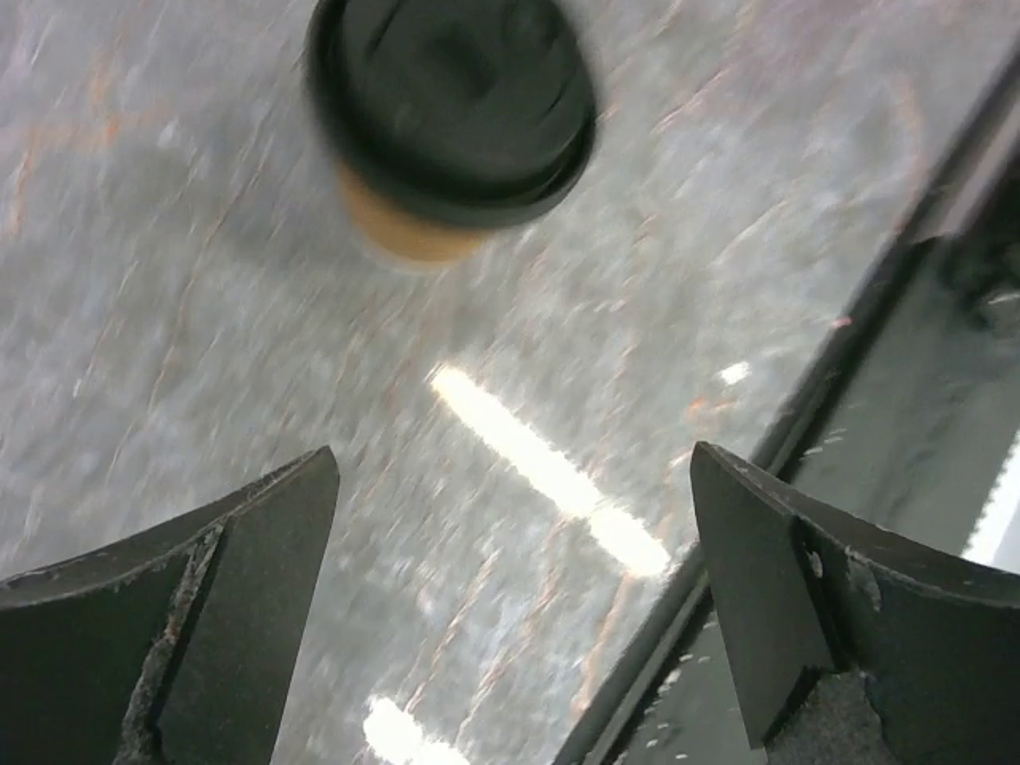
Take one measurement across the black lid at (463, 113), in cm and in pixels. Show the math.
Physical span ≈ 7.9 cm
Edge pixels: (317, 113), (595, 113)
Span in pixels = 595 - 317 = 278 px
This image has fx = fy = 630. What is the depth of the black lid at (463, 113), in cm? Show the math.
Depth = focal length × physical span / span in pixels = 630 × 7.9 / 278 = 17.9 cm
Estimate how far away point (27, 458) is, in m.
0.21
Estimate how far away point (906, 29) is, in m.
0.39
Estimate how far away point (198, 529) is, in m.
0.09
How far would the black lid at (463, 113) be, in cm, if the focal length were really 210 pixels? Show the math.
Depth = focal length × physical span / span in pixels = 210 × 7.9 / 278 = 6.0 cm
